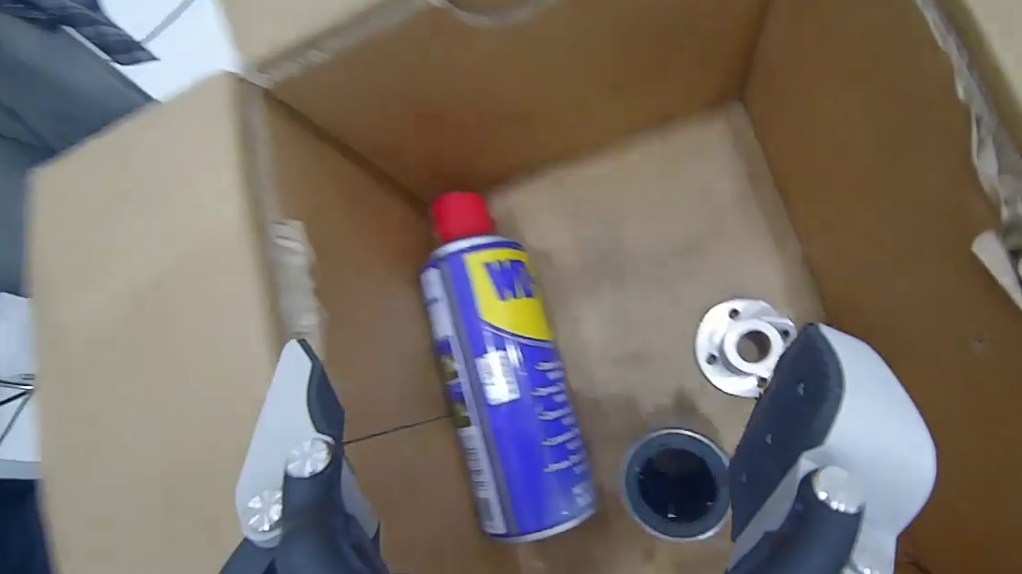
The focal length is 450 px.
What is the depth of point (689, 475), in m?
0.258
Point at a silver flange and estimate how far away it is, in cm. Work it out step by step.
Pixel: (742, 342)
Edges: (714, 386), (763, 301)
Size in the image = sqrt((763 - 714)^2 + (386 - 301)^2) = 98 px
Actual size: about 5.7 cm
Distance = focal length * actual size / size in the image = 450 * 5.7 / 98 = 26.2 cm
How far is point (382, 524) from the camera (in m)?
0.166
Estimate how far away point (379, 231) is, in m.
0.231
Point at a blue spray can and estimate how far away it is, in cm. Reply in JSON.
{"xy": [511, 377], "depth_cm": 22.7}
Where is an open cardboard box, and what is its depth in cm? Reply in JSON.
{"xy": [902, 171], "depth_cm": 15.0}
